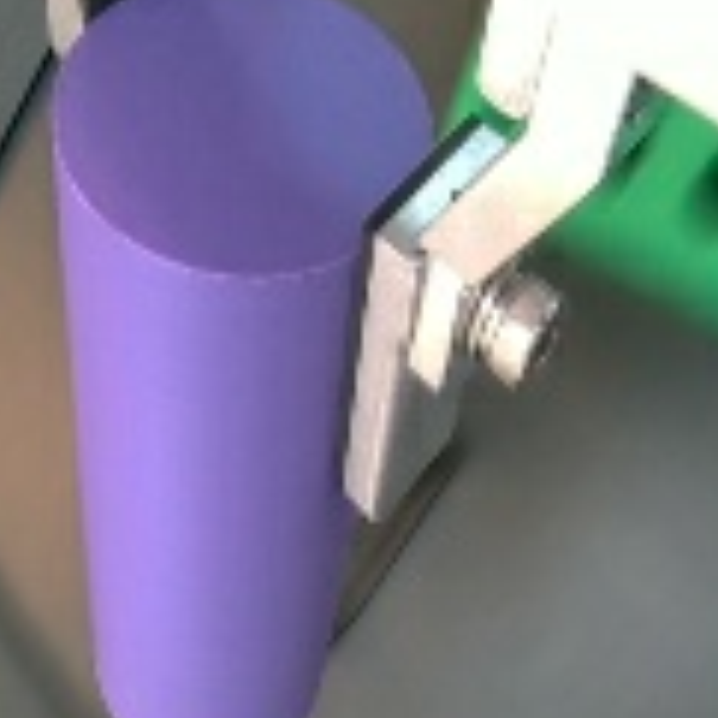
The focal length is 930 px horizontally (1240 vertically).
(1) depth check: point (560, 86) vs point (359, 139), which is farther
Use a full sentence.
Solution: When point (560, 86) and point (359, 139) are compared by camera distance, the farther is point (359, 139).
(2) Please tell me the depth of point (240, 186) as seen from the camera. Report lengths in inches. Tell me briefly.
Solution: Point (240, 186) appears at a camera distance of 4.7 inches.
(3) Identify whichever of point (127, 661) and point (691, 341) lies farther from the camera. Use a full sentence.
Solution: Of point (127, 661) and point (691, 341), the camera is farther from point (691, 341).
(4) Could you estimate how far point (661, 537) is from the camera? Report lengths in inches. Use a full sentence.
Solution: Seen from the camera, point (661, 537) lies at a depth of 16.2 inches.
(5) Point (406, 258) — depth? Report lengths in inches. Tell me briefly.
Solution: The camera depth at point (406, 258) is 4.4 inches.
